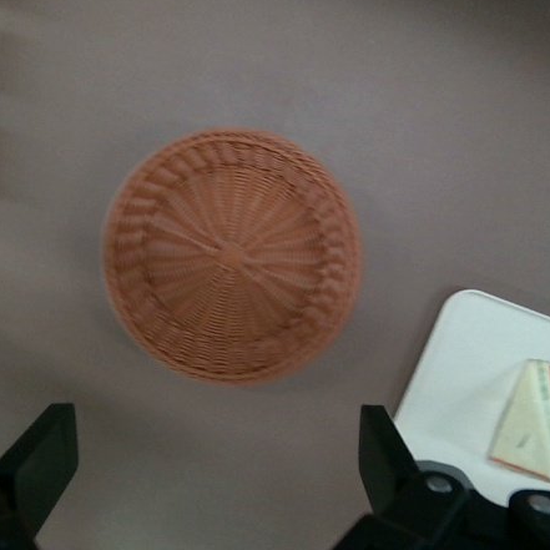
Does the cream tray at (454, 377) appear somewhere other than right of the photo's centre?
=> no
Compared with panning right, does panning the camera left carry less or more chance of the cream tray at (454, 377) blocking the middle of the view?
=> less
Suppose the image is mirrored so that its top and bottom trade places. Is the sandwich at (539, 422) then on the right or left side?
=> right
